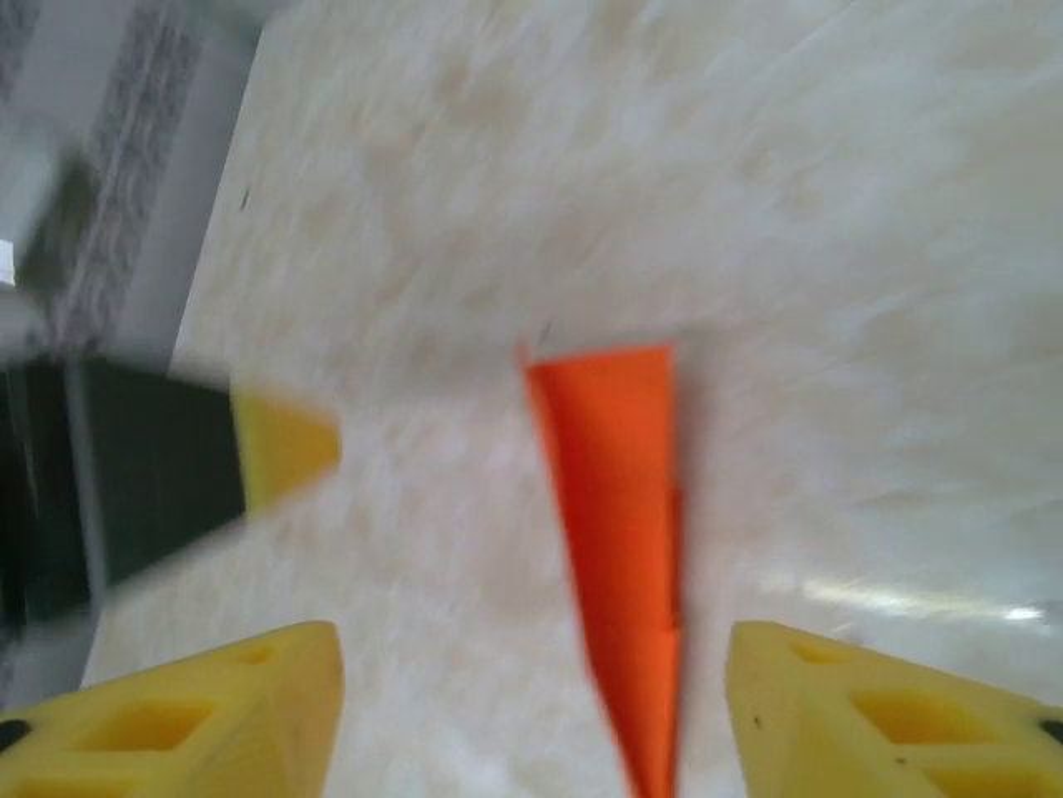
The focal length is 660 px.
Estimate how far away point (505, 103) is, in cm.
38.9
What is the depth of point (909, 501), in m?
0.205
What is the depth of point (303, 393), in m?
0.446
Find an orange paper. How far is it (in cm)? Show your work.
Location: (603, 406)
Edges: (596, 352), (616, 741)
Span in pixels = sqrt((616 - 596)^2 + (741 - 352)^2) = 390 px
Physical span: about 14.8 cm
Depth = focal length * physical span / span in pixels = 660 * 14.8 / 390 = 25.0 cm
